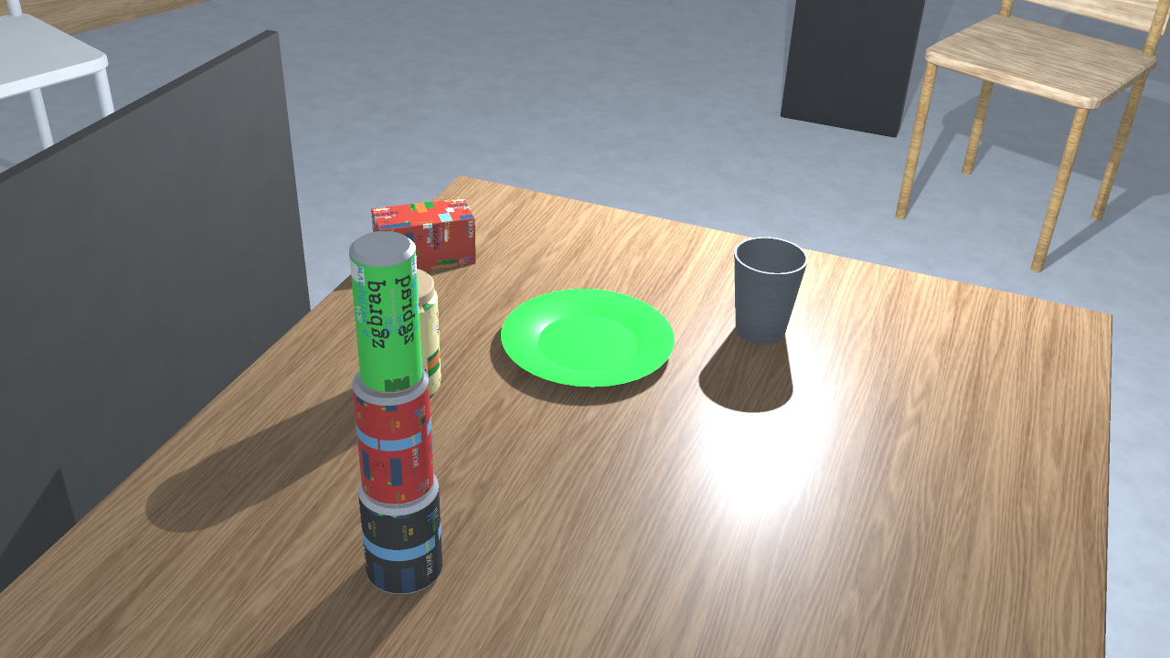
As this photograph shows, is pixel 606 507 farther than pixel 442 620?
Yes

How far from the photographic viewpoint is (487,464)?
1.275m

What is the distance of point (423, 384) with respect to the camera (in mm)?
1009

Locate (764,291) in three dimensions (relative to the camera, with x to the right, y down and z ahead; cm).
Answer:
(22.1, -4.5, 143.0)

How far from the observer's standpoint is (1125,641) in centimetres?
190.5

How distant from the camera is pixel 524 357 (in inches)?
55.99

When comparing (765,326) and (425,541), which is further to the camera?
(765,326)

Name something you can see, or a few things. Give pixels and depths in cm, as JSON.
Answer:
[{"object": "can", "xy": [394, 442], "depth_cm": 101.1}, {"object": "box", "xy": [432, 230], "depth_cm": 157.6}]

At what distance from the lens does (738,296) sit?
1467mm

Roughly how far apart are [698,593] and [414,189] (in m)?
2.183

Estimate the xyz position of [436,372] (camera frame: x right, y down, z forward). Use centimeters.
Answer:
(-17.3, 5.1, 135.9)

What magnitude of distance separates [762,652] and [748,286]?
50.8cm

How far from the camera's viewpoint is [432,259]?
160.0 cm

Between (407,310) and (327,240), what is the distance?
2.017 meters

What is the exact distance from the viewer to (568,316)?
151.7 cm

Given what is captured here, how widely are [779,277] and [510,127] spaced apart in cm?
219.5

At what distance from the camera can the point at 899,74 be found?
341.7 centimetres

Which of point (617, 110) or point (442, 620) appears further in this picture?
point (617, 110)
